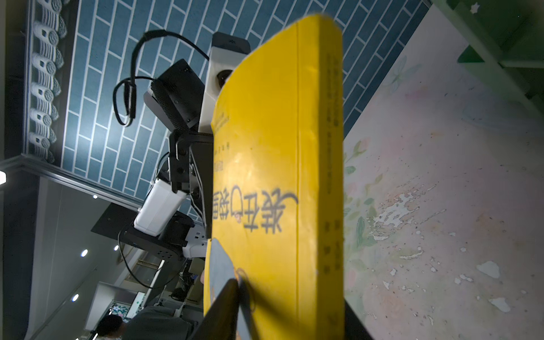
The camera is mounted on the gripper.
farther one between pixel (108, 107) and pixel (431, 136): pixel (108, 107)
farther one between pixel (152, 100) and pixel (393, 157): pixel (393, 157)
farther one between pixel (353, 193) and pixel (278, 87): pixel (353, 193)
distance between pixel (152, 100) and pixel (304, 158): 0.221 m
